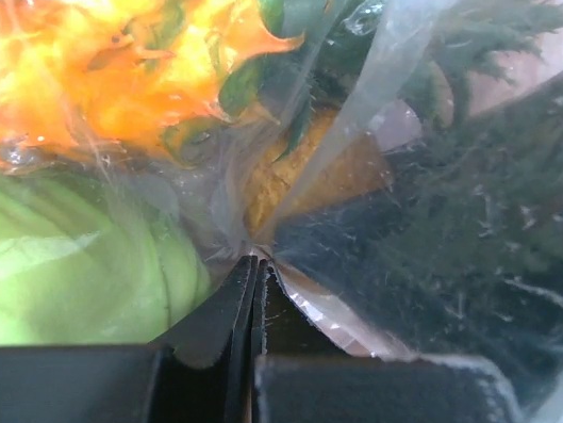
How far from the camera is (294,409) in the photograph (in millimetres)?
31

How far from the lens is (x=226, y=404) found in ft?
0.18

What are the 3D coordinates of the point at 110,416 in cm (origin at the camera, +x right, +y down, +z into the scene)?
(-1.2, 1.5, 3.0)

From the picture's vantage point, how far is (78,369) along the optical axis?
32 millimetres

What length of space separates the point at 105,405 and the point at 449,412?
26 mm

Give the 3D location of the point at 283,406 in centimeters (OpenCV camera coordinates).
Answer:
(0.0, 1.4, 3.1)

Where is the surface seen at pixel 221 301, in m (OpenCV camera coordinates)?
(-0.014, 0.022, 0.101)

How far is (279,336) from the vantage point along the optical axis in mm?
81

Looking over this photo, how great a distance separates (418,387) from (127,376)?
0.02 metres

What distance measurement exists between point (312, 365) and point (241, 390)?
0.049 feet

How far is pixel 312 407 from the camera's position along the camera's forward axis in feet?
0.10

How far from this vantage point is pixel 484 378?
0.03m

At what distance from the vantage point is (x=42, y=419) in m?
0.03

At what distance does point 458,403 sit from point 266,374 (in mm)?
15

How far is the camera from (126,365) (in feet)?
0.11

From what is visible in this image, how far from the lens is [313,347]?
0.245ft

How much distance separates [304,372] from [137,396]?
0.042 ft
